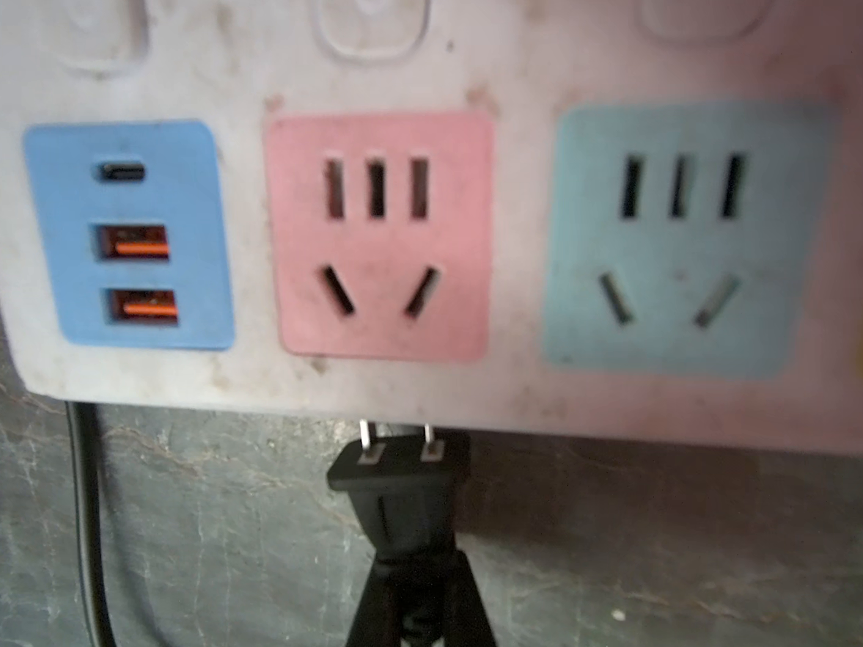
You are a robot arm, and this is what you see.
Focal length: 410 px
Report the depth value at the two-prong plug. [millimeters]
81 mm
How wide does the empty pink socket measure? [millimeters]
35 mm
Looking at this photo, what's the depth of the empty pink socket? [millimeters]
64 mm
